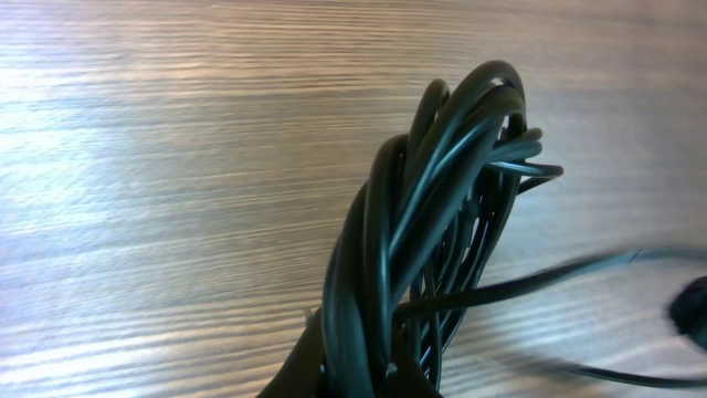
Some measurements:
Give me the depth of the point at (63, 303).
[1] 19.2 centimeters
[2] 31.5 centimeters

[1] 19.2 centimeters

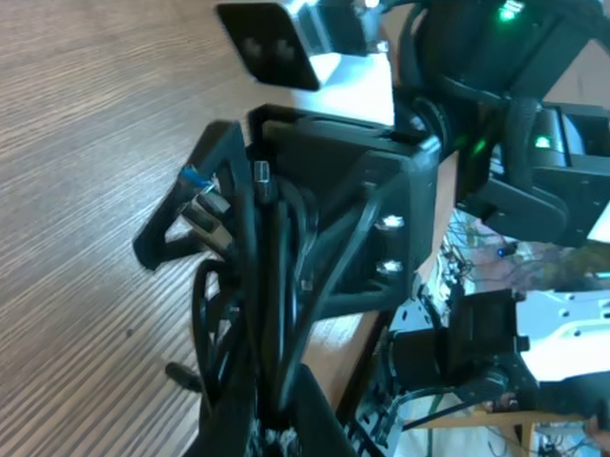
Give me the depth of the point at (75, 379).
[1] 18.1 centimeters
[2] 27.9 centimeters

[2] 27.9 centimeters

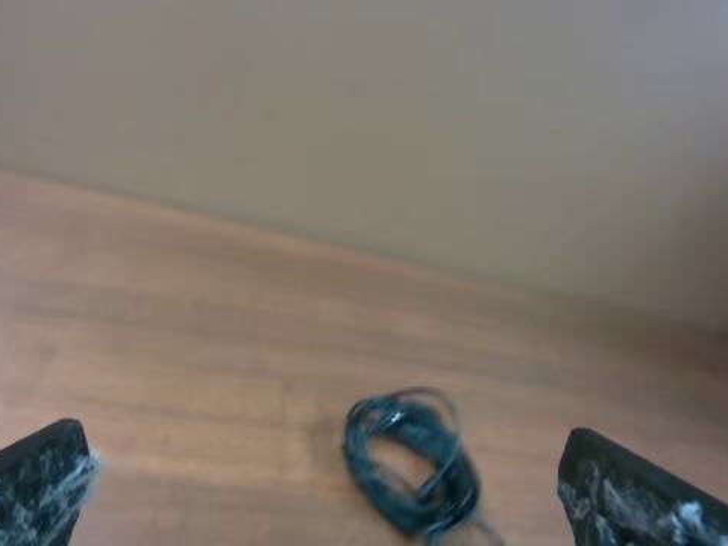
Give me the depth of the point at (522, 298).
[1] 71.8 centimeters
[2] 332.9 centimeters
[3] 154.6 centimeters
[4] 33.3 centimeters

[1] 71.8 centimeters

